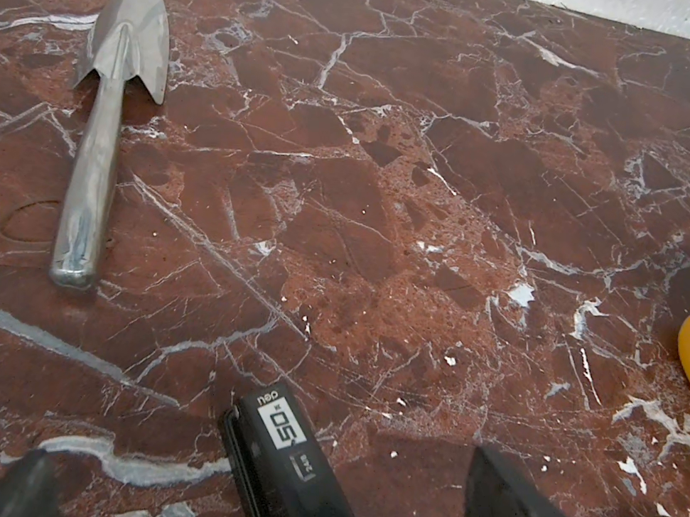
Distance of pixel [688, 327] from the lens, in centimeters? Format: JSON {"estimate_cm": 35.9}
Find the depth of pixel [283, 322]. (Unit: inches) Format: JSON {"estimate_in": 10.7}
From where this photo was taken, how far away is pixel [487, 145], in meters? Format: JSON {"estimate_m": 0.413}
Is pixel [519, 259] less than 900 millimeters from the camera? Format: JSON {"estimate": true}
